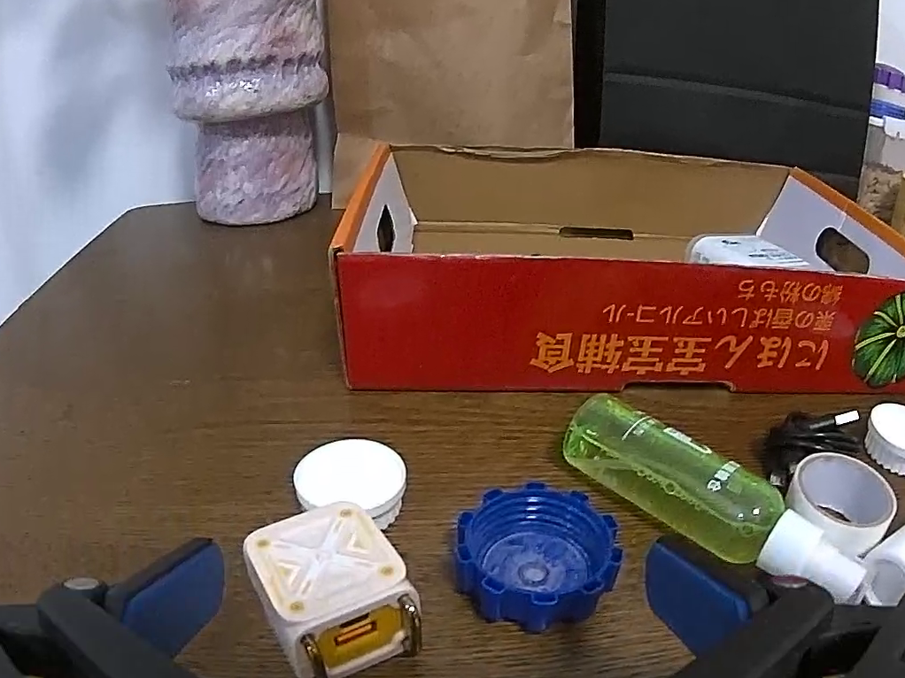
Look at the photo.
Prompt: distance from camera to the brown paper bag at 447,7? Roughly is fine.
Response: 48cm

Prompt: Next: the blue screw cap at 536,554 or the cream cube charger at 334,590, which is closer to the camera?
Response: the cream cube charger

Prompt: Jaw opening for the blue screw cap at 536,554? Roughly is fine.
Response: 5cm

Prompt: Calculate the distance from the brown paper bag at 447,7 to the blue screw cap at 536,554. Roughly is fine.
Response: 46cm

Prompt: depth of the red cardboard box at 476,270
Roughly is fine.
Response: 28cm

